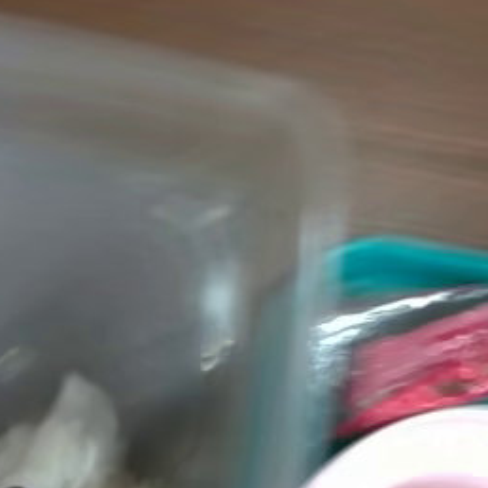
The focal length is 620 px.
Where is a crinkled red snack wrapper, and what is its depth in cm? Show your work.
Pixel: (422, 352)
Endpoints: (452, 289), (483, 398)
Size in pixels = √((483 − 452)² + (398 − 289)²) = 113 px
Actual size ≈ 4.6 cm
Depth = focal length × actual size ÷ size in pixels = 620 × 4.6 ÷ 113 = 25.2 cm
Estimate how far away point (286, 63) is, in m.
0.266
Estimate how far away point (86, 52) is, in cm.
25.5
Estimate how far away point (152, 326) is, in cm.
25.3
